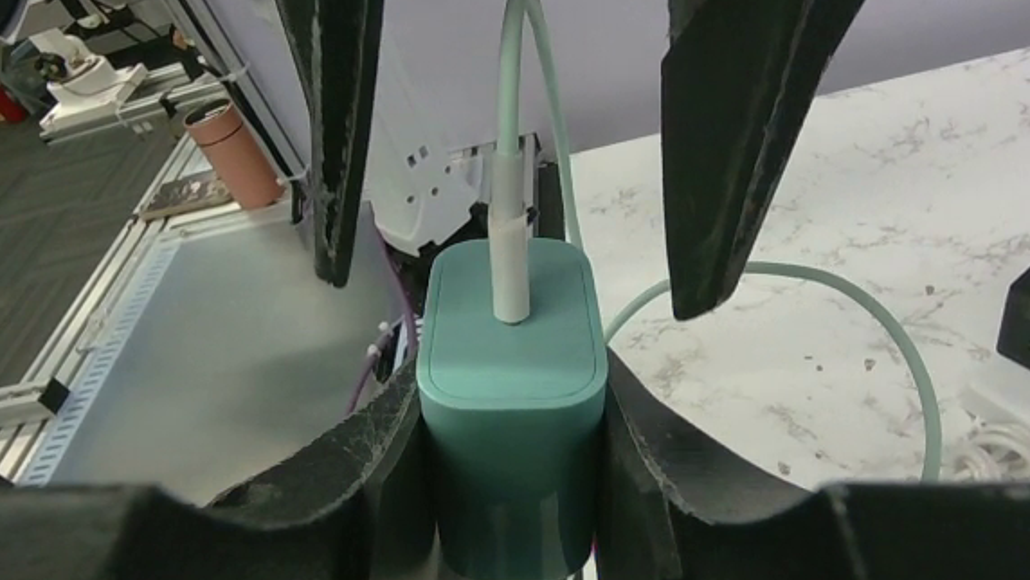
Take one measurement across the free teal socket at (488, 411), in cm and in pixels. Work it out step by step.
Physical size ≈ 2.5 cm
Edge pixels: (424, 411), (602, 411)
Size in the image = 602 - 424 = 178 px
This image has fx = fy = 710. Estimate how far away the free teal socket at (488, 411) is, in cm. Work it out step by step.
Distance = focal length * physical size / size in the image = 710 * 2.5 / 178 = 10.0 cm
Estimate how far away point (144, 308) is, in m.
0.816
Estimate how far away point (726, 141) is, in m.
0.109
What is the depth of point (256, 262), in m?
0.820
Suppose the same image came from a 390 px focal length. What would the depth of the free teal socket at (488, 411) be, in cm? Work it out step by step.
Distance = focal length * physical size / size in the image = 390 * 2.5 / 178 = 5.5 cm
